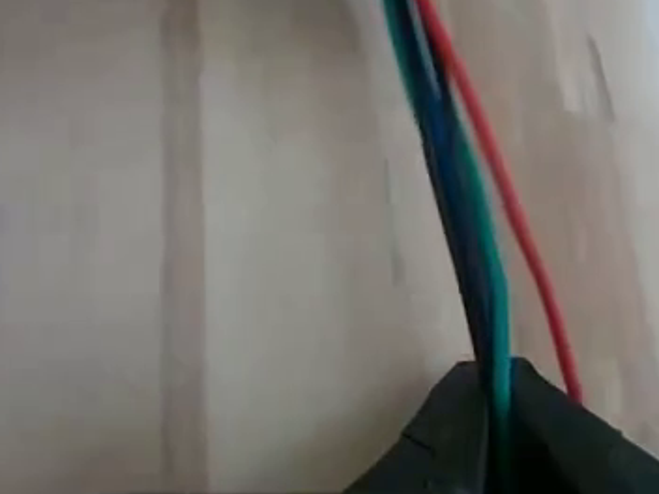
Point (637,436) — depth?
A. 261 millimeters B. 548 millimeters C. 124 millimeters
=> C
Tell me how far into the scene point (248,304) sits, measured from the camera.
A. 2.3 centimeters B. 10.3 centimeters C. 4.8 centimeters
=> B
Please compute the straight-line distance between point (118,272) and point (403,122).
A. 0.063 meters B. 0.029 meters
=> A
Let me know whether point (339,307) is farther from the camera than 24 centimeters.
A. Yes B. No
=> B
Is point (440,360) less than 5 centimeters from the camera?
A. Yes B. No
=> B
